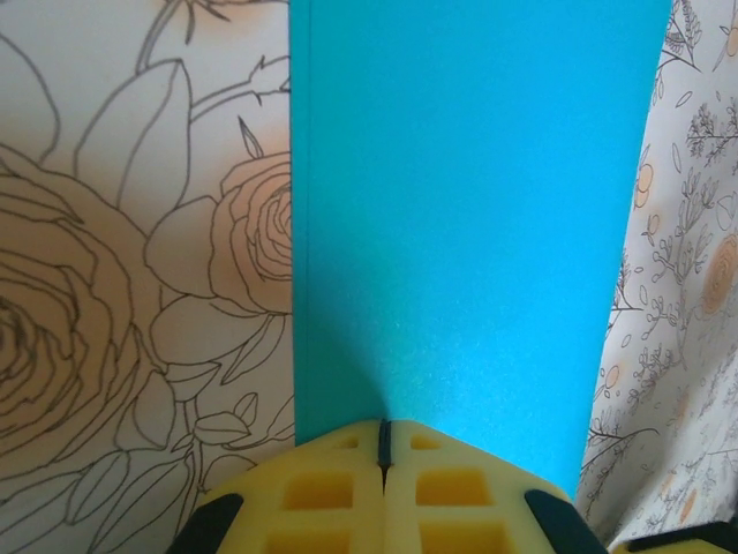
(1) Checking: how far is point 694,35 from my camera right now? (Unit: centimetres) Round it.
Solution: 14 cm.
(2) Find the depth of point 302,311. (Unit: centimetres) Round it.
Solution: Somewhere near 8 cm.
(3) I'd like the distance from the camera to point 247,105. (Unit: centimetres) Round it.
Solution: Somewhere near 6 cm.
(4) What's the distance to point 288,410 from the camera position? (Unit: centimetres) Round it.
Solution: The depth is 8 cm.
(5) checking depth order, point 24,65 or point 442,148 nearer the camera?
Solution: Should be point 24,65.
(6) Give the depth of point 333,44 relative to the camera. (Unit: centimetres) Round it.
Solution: Roughly 7 cm.
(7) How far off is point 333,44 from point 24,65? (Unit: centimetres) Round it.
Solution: That's roughly 4 cm.
